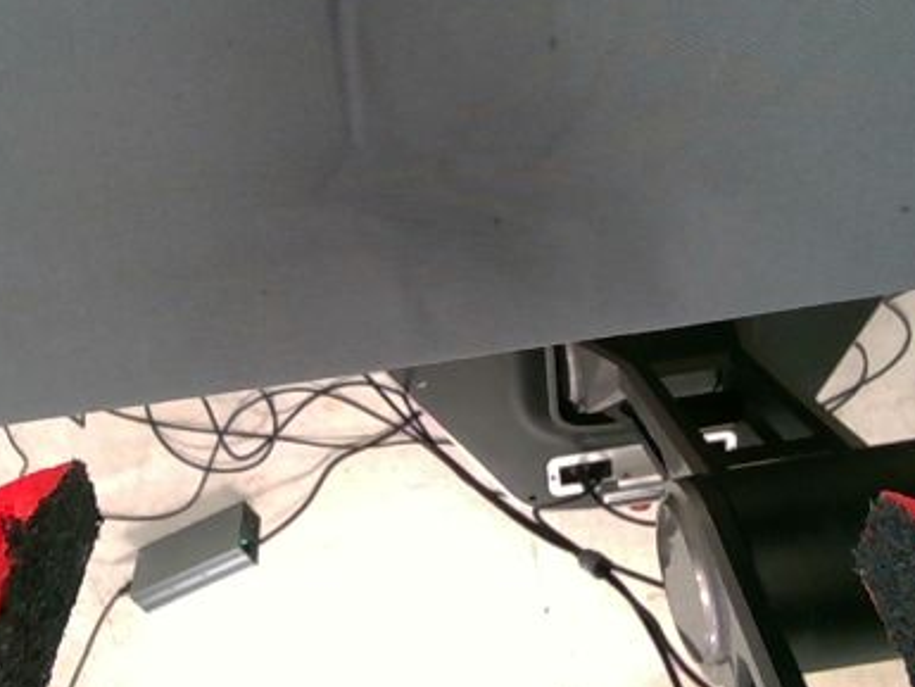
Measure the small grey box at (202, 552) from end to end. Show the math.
Physical span ≈ 21.5 cm
Edges: (134, 583), (258, 528)
Apparent span = sqrt((258 - 134)^2 + (583 - 528)^2) = 136 px
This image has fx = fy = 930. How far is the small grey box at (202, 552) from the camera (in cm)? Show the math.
Distance from the camera = focal length * physical span / apparent span = 930 * 21.5 / 136 = 147.0 cm
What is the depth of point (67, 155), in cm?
21.3
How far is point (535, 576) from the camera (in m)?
1.600
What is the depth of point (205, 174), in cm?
21.8
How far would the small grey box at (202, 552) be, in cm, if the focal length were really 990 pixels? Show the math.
Distance from the camera = focal length * physical span / apparent span = 990 * 21.5 / 136 = 156.5 cm
